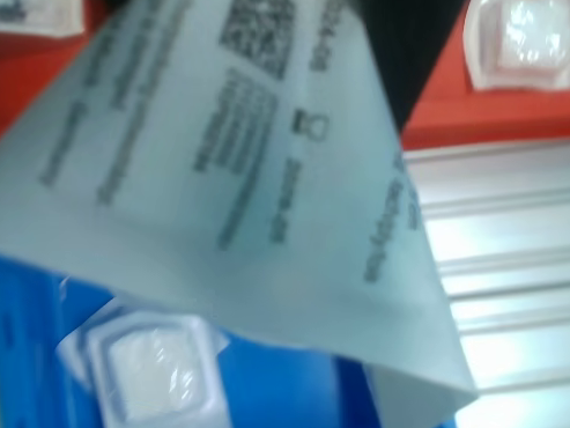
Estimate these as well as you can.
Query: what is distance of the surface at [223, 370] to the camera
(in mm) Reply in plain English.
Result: Along the camera's viewing axis, the surface at [223, 370] is 446 mm out.
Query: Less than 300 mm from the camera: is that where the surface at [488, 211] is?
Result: No
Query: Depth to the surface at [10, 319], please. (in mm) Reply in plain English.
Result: Along the camera's viewing axis, the surface at [10, 319] is 378 mm out.
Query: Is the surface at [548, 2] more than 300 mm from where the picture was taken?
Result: Yes
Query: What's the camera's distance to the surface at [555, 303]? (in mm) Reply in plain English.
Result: The camera is separated from the surface at [555, 303] by 472 mm.
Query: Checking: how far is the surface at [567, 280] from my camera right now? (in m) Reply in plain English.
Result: From where the picture was taken, the surface at [567, 280] is about 0.475 m away.
